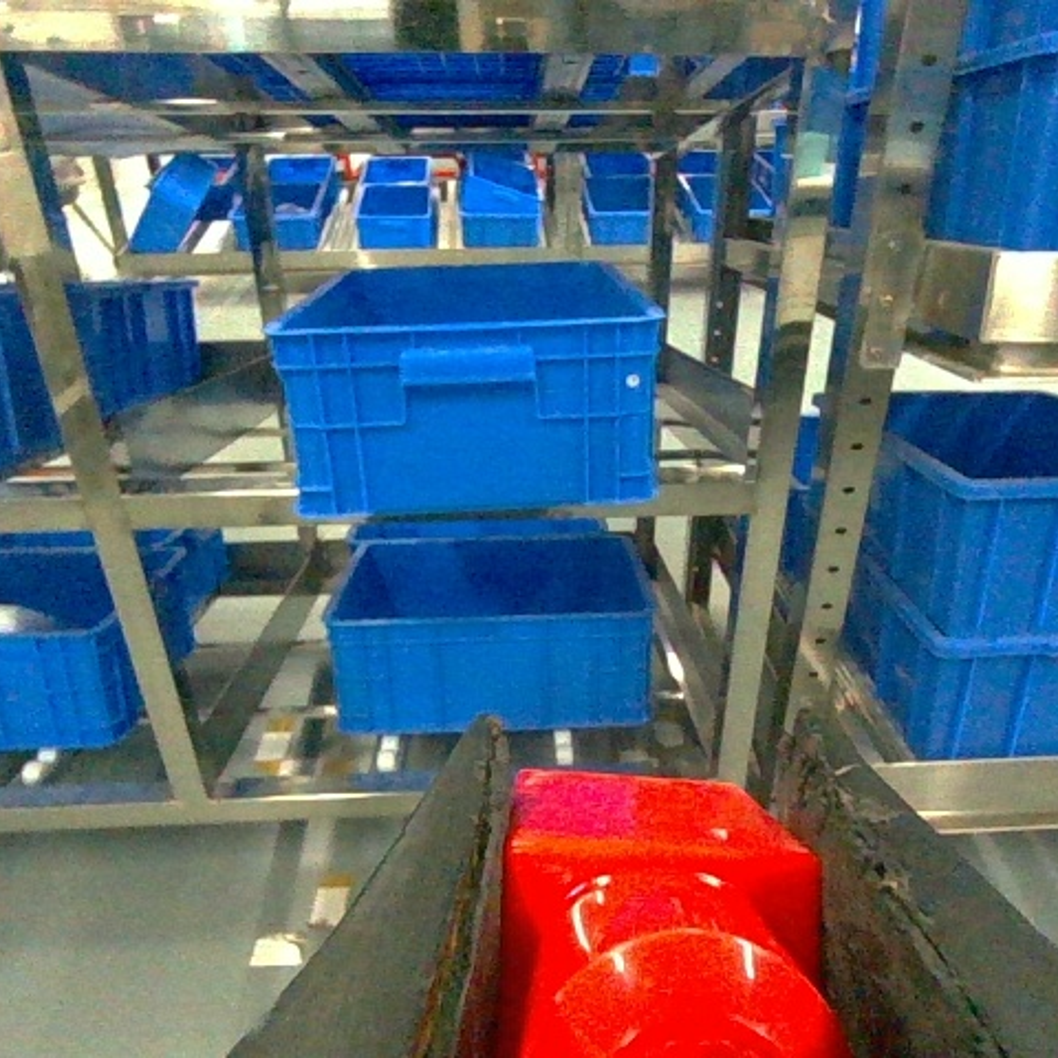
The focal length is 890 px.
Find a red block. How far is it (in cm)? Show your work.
Pixel: (662, 909)
Endpoints: (503, 913), (818, 913)
Size in pixels = 818 - 503 = 315 px
Actual size: about 3.0 cm
Depth = focal length * actual size / size in pixels = 890 * 3.0 / 315 = 8.5 cm
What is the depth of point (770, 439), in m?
0.861
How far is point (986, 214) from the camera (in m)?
0.731
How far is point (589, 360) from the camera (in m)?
0.721
